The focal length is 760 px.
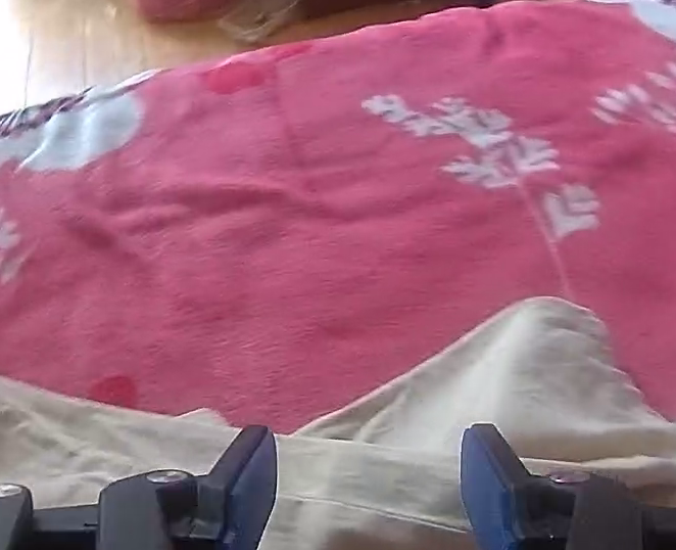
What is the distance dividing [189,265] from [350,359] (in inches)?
4.57

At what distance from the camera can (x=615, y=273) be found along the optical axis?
1.367 ft

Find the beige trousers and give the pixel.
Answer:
(480, 378)

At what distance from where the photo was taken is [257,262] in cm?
44.0

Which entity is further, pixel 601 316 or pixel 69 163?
pixel 69 163

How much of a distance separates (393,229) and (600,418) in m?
0.181

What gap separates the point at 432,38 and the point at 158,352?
333mm

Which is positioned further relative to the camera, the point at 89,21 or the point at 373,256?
the point at 89,21

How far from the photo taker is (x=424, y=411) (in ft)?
1.149

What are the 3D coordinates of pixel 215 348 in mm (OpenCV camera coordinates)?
(-66, 39, 404)

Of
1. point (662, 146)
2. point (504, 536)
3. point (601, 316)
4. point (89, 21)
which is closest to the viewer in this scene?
point (504, 536)

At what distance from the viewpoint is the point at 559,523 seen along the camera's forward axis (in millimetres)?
93

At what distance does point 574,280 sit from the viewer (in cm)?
41.6

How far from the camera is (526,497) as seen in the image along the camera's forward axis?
3.79 inches

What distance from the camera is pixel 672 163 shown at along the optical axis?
0.470 metres

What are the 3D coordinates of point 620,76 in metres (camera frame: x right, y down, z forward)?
(0.211, -0.149, 0.530)

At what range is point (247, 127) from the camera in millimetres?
518

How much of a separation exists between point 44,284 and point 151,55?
1228 mm
